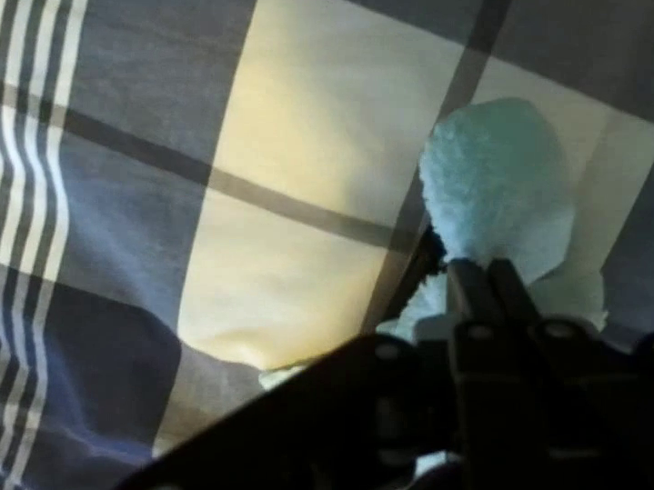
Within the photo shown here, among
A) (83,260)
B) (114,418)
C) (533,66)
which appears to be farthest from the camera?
(114,418)

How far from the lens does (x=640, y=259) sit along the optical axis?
9.49 inches

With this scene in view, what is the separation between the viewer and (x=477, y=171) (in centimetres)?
17.0

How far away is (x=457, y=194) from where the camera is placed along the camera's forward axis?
0.171m

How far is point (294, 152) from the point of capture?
0.813 ft

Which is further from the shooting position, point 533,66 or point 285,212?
point 285,212

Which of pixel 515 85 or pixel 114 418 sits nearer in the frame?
pixel 515 85

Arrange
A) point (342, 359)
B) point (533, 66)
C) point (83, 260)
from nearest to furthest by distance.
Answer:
point (342, 359)
point (533, 66)
point (83, 260)

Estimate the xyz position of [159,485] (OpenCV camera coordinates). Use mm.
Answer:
(-22, 32, 90)

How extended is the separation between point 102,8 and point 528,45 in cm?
15.2

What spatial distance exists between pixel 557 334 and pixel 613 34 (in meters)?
0.141

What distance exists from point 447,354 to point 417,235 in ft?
0.416

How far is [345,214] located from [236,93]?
60 mm

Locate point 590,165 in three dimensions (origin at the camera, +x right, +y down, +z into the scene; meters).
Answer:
(0.095, -0.029, 0.234)

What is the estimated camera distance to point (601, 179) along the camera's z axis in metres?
0.235

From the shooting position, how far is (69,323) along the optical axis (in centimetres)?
29.6

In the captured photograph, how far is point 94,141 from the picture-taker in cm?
26.1

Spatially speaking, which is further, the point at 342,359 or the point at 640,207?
the point at 640,207

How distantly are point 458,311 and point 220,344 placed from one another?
0.157 m

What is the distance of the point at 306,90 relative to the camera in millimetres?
239

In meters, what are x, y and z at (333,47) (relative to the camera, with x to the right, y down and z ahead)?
(0.002, -0.070, 0.233)

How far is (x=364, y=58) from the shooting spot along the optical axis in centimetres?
23.3

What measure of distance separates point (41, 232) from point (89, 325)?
4.5 cm
